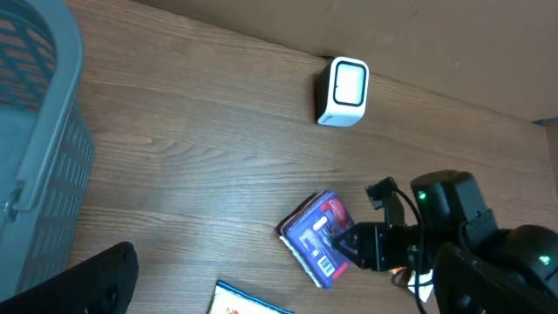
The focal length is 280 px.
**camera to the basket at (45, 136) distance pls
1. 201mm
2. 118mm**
1

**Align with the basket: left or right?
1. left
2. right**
1

